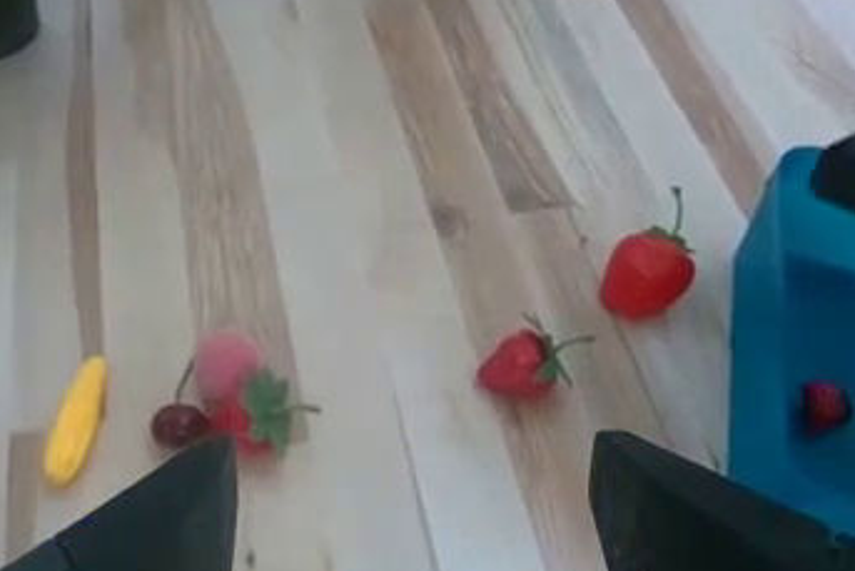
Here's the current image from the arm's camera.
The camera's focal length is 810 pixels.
Query: To bring the small strawberry at pixel (250, 417) into the middle of the view after focusing on the red strawberry at pixel (826, 405), should I tell the operator to pan right or left?
Result: Left
Query: Which direction, right or left, in the camera's frame, would you tell someone to slide the red strawberry at pixel (826, 405) so it sits level with the gripper side to side?
Result: Left
